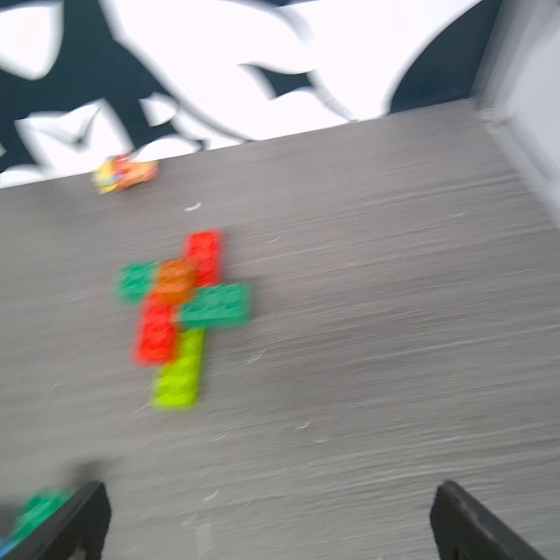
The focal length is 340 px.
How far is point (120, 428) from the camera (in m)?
0.30
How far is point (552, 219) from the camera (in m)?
0.36
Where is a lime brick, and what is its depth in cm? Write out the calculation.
Position in the image: (178, 375)
Edge pixels: (162, 366), (200, 371)
Size in the image = √((200 - 162)² + (371 - 366)²) = 38 px
Physical size ≈ 3.3 cm
Depth = focal length · physical size / size in the image = 340 · 3.3 / 38 = 29.5 cm
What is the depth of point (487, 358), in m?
0.29
